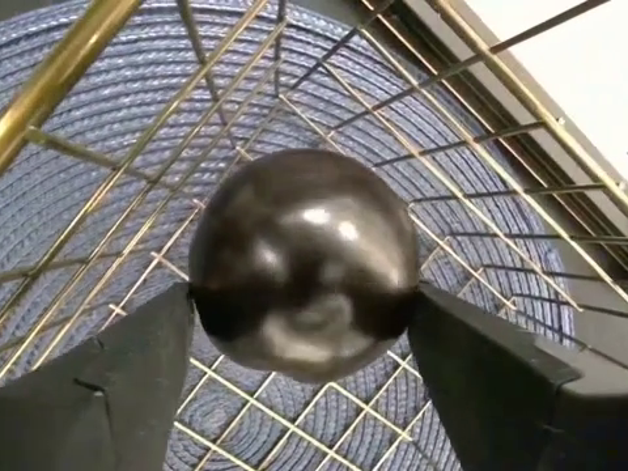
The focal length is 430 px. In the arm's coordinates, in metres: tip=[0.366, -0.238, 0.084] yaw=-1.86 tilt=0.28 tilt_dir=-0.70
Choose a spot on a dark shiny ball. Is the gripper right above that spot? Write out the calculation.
Dark shiny ball: at (304, 266)
Spot straight below the gripper: (310, 304)
Gap right in the image: about -0.006 m
Gap up in the image: about 0.014 m
Image right, in the arm's axes = (cos(yaw), sin(yaw)) = (cos(-1.86), sin(-1.86)) = (-0.285, -0.958)
Image up, in the arm's axes = (-sin(yaw), cos(yaw)) = (0.958, -0.285)
Move = gap right * image right + gap up * image up = -0.006 * (-0.285, -0.958) + 0.014 * (0.958, -0.285) = (0.015, 0.002) m
New position = tip + move = (0.366, -0.238) + (0.015, 0.002) = (0.381, -0.236) m
Distance to move = sqrt(0.015^2 + 0.002^2) = 0.015 m
Lined up (within 0.02 m)? 0.015 < 0.02, so yes
